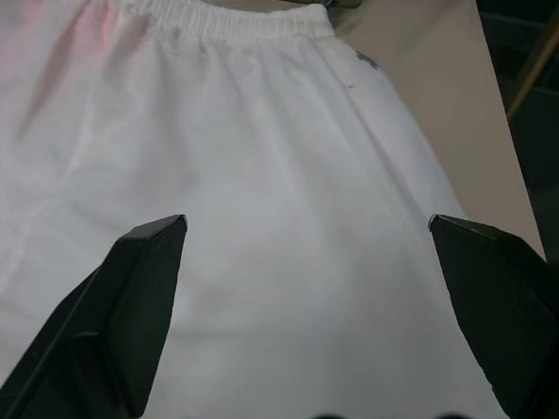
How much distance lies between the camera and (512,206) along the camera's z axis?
188 millimetres

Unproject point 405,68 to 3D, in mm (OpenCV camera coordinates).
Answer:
(86, -97, 254)

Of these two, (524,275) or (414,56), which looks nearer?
(524,275)

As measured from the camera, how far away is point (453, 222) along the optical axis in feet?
0.314

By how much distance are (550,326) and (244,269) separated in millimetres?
126

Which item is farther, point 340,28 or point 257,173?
point 340,28

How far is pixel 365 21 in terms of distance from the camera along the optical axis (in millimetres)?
288

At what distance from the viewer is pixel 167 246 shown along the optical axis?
8.8 cm

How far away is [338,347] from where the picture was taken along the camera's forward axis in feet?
0.495

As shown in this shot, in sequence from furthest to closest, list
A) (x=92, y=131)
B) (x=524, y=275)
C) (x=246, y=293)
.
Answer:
(x=92, y=131) > (x=246, y=293) > (x=524, y=275)

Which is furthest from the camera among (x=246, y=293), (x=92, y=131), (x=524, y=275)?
(x=92, y=131)

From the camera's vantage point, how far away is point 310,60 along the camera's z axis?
24.5 cm

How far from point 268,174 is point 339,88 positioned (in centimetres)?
7.7

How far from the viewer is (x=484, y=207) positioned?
18.7 cm

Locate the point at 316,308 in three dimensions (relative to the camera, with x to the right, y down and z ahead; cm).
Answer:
(1.6, 4.3, 16.1)

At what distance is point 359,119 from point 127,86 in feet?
0.506

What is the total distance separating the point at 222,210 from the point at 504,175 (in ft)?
0.495

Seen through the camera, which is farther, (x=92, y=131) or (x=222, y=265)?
(x=92, y=131)

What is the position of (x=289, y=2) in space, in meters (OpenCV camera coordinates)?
(0.009, -0.176, 0.311)

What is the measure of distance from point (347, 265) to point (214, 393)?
77mm

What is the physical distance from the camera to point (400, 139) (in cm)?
20.3

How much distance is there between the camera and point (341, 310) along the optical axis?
159 mm

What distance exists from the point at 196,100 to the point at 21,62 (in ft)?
0.465
